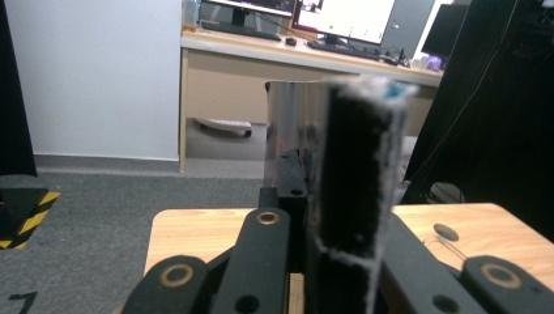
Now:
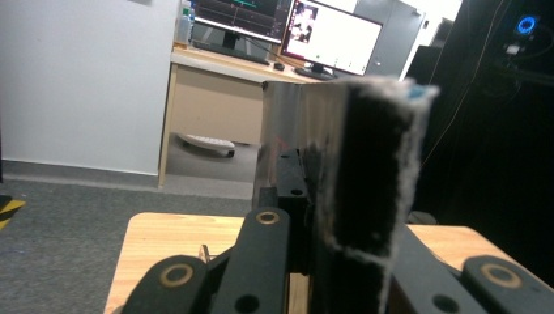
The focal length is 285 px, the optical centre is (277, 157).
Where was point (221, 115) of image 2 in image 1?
[235, 97]
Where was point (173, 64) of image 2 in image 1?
[183, 49]
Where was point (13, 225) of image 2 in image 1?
[52, 215]
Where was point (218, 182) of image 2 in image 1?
[238, 163]
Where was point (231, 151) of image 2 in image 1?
[248, 130]
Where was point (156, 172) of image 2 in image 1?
[176, 157]
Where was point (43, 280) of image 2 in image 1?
[85, 265]
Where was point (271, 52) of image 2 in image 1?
[282, 27]
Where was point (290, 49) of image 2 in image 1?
[302, 21]
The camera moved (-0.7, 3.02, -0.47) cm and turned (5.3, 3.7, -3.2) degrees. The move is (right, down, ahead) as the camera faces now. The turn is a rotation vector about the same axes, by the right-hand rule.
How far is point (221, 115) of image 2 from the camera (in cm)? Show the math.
Same point in image 1: (235, 97)
Lens distortion: small
Without the rotation = (235, 97) rotated by (-5.3, -3.7, 3.2) degrees = (219, 121)
Disparity in y = 121 − 115 = 6 px, too small to triangulate
Depth by eye ≈ 151.9 cm
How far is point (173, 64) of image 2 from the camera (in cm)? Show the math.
Same point in image 1: (183, 49)
Lens distortion: small
Without the rotation = (183, 49) rotated by (-5.3, -3.7, 3.2) degrees = (171, 71)
Disparity in y = 71 − 64 = 7 px, too small to triangulate
Depth by eye ≈ 133.4 cm
